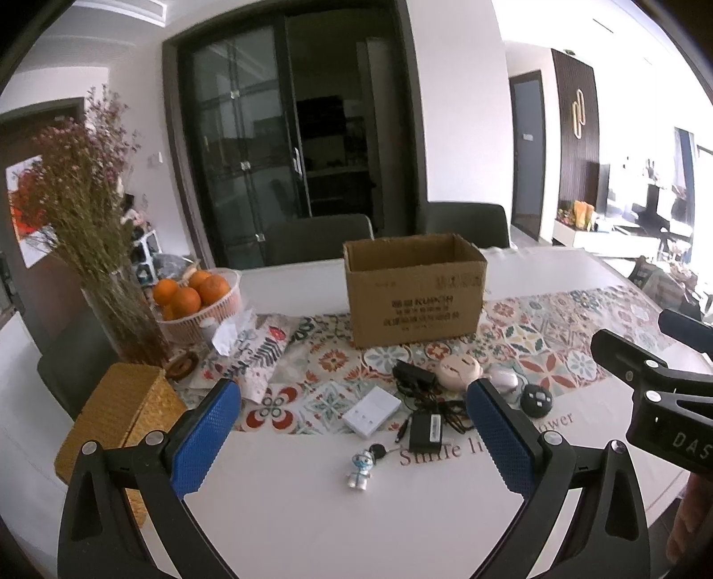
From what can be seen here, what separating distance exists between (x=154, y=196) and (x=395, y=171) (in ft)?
5.510

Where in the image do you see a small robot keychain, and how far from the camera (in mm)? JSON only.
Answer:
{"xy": [360, 469], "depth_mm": 280}

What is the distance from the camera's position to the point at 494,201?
150.9 cm

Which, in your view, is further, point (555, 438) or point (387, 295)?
point (387, 295)

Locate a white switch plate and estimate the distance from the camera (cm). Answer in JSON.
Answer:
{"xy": [371, 409], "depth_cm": 36.0}

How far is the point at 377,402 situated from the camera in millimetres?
369

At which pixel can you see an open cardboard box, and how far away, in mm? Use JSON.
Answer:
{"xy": [415, 296], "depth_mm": 428}

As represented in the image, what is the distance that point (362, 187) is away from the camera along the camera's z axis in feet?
6.083

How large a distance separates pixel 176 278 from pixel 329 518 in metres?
1.794

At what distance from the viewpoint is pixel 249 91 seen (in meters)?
1.223

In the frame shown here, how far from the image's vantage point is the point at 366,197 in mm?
1900

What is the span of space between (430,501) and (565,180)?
10.304 feet

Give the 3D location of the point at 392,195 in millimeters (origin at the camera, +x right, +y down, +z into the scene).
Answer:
(264, -718, 1728)

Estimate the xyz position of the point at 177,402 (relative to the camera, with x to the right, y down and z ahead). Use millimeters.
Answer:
(-294, 166, 368)

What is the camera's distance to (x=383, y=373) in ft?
1.435

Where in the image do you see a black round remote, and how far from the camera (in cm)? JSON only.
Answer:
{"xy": [536, 400], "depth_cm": 30.9}

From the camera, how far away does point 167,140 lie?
1240 millimetres

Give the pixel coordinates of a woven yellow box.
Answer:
(118, 417)

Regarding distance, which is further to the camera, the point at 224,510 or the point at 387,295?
the point at 387,295

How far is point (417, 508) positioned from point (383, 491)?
0.159ft

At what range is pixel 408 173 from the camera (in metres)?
1.602

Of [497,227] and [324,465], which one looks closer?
[324,465]
